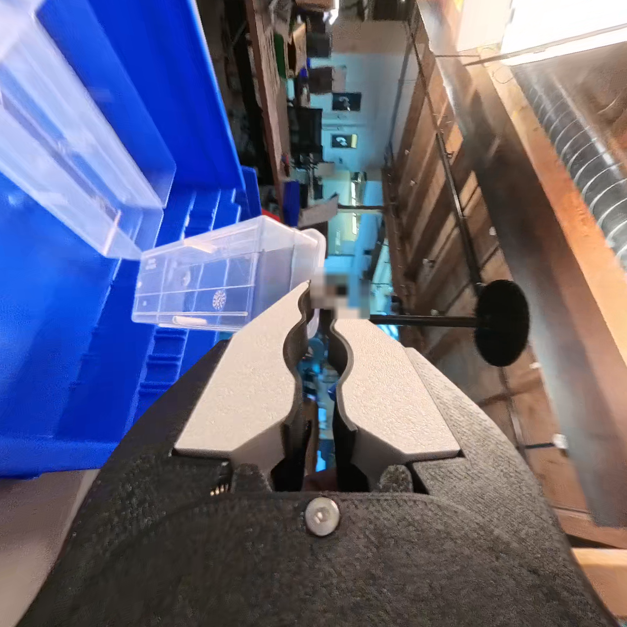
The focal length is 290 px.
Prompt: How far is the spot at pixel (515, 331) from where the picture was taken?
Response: 1.21 metres

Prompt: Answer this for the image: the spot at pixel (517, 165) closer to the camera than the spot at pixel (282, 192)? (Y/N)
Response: N

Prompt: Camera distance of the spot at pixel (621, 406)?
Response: 1.53 metres

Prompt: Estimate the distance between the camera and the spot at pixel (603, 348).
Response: 1.72 metres

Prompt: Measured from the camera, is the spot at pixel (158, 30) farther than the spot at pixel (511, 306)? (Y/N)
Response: N

